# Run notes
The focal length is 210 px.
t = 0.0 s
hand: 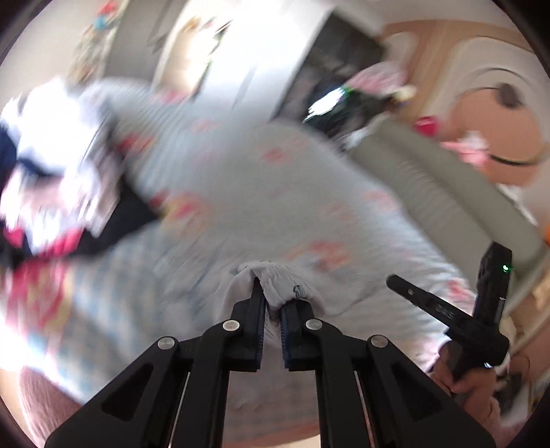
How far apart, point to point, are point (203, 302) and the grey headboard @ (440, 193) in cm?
About 113.6 centimetres.

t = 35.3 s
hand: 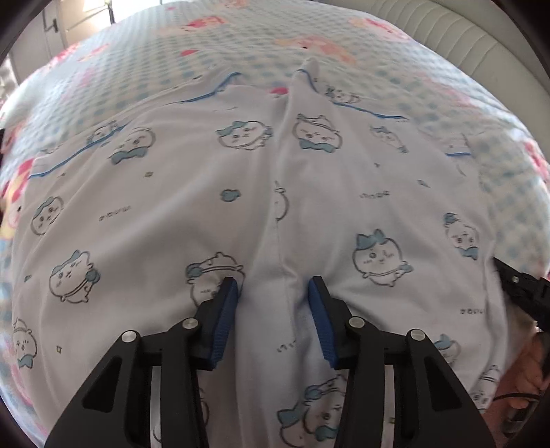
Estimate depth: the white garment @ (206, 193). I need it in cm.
Roughly 11.3 centimetres.

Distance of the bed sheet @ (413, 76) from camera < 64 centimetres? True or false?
true

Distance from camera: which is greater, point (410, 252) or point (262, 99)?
Farther: point (262, 99)

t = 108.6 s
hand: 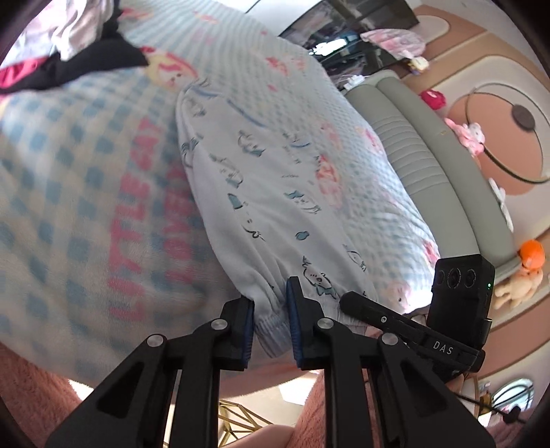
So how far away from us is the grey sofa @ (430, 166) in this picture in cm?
78.5 centimetres or so.

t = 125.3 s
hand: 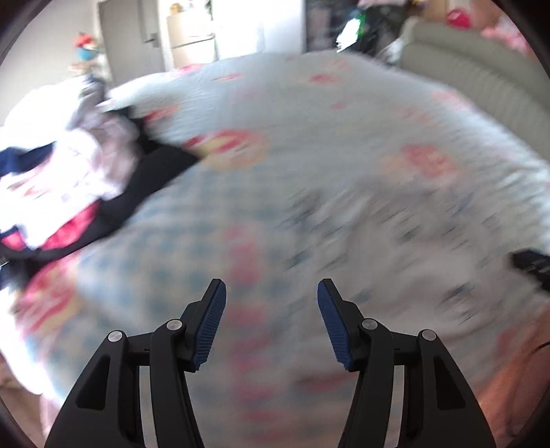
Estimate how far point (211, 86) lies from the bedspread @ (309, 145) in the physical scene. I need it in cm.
Approximately 48.4 centimetres.

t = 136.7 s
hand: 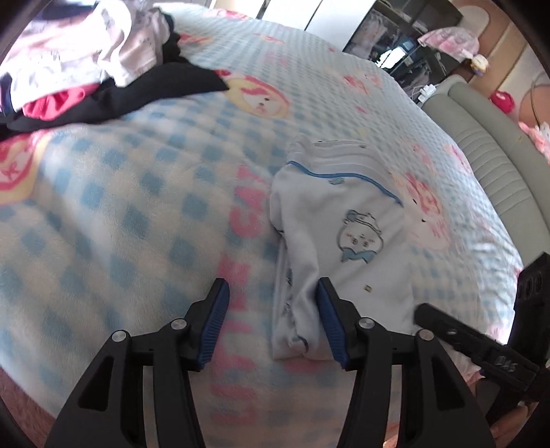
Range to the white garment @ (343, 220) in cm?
Roughly 13.8 centimetres.

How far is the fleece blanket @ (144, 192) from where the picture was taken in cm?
10.4 centimetres, roughly.

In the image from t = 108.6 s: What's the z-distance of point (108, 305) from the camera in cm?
Around 9.5 centimetres.

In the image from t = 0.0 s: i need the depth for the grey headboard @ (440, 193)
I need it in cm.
Close to 81.1 centimetres.

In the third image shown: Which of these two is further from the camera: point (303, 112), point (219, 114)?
Farther: point (303, 112)

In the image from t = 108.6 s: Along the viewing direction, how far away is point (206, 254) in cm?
It's roughly 15.2 centimetres from the lens.

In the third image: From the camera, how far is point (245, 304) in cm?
That's 9.8 centimetres.

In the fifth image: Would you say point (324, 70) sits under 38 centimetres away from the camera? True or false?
false

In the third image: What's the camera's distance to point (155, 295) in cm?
Maybe 12.0 centimetres.

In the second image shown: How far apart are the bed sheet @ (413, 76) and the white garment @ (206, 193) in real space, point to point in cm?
Looks like 47.9 centimetres.

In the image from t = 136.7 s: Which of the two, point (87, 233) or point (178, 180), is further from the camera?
That would be point (178, 180).

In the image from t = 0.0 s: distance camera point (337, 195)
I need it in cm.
83.2 centimetres, roughly.

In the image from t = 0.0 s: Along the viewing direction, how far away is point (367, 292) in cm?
Around 45.6 centimetres.

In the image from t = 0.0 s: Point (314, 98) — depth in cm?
I'd estimate 187.0 centimetres.

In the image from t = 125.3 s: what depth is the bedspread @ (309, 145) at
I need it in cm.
Close to 28.6 centimetres.

